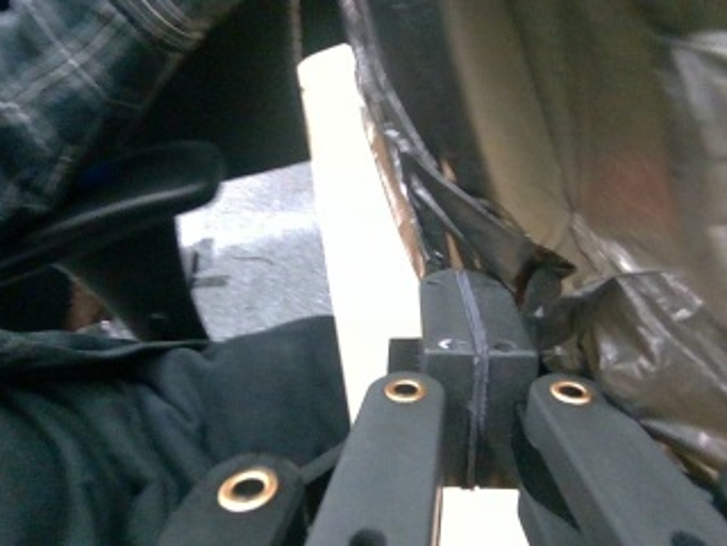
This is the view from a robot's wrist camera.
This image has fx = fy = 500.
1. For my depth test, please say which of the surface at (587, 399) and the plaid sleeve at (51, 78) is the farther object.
plaid sleeve at (51, 78)
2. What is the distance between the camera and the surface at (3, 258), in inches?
15.4
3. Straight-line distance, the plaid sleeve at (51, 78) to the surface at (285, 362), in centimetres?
25.1
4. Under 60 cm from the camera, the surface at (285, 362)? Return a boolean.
True
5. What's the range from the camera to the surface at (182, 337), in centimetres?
50.2
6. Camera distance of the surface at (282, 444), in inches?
12.2
